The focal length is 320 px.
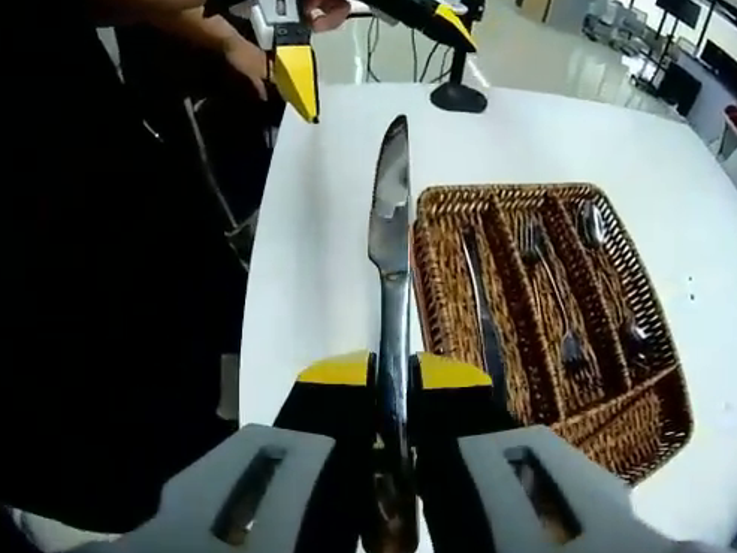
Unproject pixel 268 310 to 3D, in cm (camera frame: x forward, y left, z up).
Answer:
(30.5, 9.9, -3.6)

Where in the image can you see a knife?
[387, 220]

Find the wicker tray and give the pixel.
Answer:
(642, 431)

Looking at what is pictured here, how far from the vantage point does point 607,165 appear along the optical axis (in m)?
0.41

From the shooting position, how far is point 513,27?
2.83m

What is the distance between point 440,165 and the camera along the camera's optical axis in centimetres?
40.4

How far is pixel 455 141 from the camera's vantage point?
1.407ft

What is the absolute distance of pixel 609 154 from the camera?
1.397ft

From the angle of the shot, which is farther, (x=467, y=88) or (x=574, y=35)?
(x=574, y=35)

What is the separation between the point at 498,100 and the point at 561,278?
380 millimetres

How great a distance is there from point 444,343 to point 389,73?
97.78 inches

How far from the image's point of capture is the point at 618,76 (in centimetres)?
243.3

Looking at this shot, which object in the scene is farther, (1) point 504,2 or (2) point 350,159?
(1) point 504,2

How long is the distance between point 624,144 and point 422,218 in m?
0.53

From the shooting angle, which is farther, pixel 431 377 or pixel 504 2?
pixel 504 2

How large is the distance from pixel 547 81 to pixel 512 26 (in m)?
1.67

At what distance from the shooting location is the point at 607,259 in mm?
317

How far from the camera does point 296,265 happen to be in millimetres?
329

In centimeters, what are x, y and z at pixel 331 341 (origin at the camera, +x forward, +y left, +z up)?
(29.0, 3.5, -6.1)
